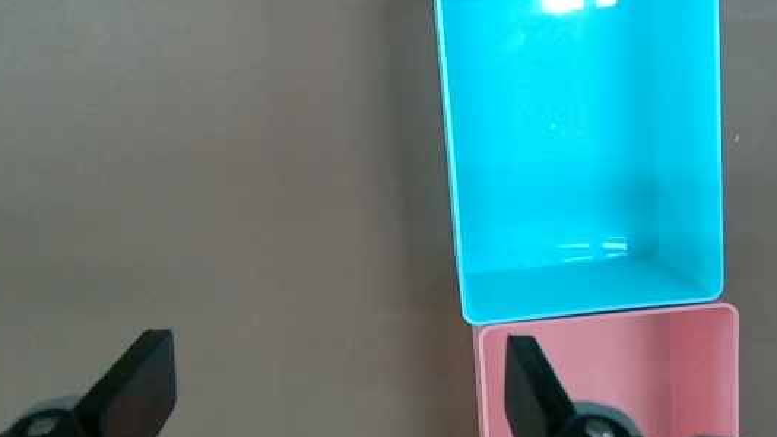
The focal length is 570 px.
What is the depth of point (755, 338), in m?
0.62
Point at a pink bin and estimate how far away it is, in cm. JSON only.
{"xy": [662, 366], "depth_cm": 61.9}
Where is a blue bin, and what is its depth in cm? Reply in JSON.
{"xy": [580, 54], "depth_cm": 58.9}
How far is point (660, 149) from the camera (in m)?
0.59
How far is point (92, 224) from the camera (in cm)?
60.0
